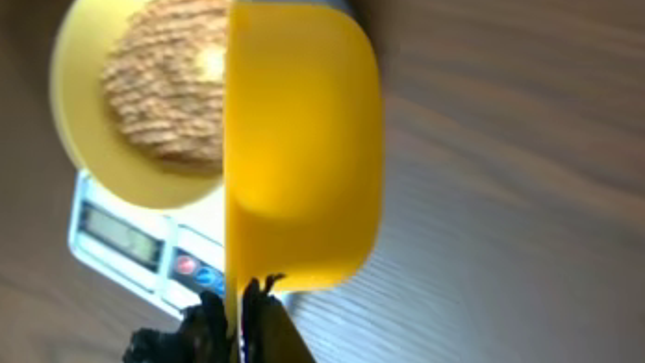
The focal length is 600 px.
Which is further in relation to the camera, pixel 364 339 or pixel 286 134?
pixel 364 339

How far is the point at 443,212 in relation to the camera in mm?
318

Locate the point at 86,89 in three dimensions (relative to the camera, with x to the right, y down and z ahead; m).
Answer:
(-0.123, -0.048, 0.297)

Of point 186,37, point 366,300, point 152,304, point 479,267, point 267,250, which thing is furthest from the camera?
point 152,304

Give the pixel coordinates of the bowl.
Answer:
[130,80]

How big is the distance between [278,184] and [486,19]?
0.220 metres

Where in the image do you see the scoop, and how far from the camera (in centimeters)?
[301, 149], 11.1 centimeters

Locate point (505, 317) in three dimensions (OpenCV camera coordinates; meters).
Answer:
(0.086, 0.065, 0.318)

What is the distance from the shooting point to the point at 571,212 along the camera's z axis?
300mm

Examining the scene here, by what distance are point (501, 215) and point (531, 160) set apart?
30 mm

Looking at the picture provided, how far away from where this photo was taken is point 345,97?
115 mm

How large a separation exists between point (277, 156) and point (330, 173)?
0.035 ft

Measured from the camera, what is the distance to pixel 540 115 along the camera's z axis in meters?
0.297

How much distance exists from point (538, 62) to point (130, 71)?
19.8 cm

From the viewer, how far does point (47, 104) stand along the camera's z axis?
39.0 centimetres

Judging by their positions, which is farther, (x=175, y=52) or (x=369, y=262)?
(x=369, y=262)

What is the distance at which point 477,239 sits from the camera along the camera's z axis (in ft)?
1.035

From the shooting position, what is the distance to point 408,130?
0.317m

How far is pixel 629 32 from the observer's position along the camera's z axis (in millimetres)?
281
